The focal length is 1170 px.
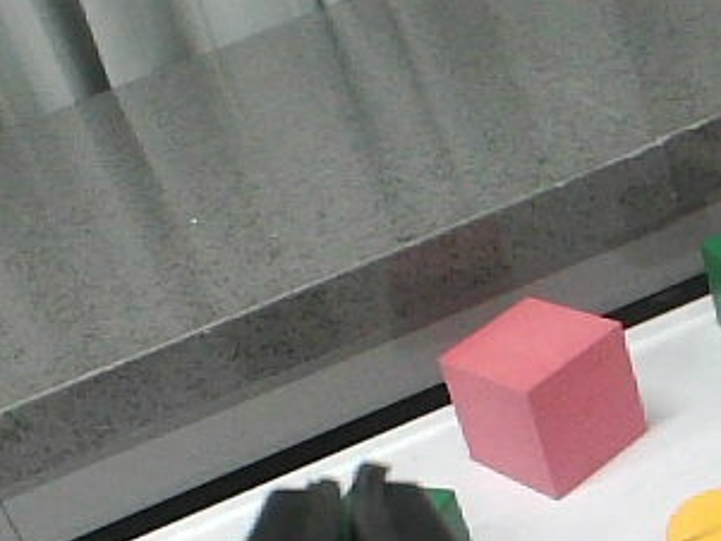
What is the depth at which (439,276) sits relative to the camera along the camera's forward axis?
576mm

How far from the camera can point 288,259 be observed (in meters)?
0.60

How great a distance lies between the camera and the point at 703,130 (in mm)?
582

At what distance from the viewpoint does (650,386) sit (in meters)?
0.57

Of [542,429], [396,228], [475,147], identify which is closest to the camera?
[542,429]

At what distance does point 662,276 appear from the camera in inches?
24.23

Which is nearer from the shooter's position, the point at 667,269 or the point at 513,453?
the point at 513,453

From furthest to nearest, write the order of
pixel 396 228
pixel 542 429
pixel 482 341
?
1. pixel 396 228
2. pixel 482 341
3. pixel 542 429

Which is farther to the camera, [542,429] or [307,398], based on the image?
[307,398]

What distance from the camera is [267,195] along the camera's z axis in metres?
0.70

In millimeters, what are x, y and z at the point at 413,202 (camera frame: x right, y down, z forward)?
(27, -36, 613)

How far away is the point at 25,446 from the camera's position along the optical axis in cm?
55.5

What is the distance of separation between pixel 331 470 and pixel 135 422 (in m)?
0.10

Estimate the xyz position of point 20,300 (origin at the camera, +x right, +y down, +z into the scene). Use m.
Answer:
(-0.195, 0.017, 0.672)

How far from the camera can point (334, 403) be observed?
0.60 m

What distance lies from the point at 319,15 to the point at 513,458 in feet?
2.24

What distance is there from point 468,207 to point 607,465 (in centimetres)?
14.4

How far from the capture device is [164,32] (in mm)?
1142

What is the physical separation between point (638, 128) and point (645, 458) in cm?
17.8

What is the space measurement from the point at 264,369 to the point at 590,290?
17.3cm

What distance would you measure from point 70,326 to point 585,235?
269mm

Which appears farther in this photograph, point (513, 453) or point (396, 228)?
point (396, 228)

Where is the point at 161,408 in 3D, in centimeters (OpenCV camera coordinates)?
(-9.6, 6.7, 56.5)
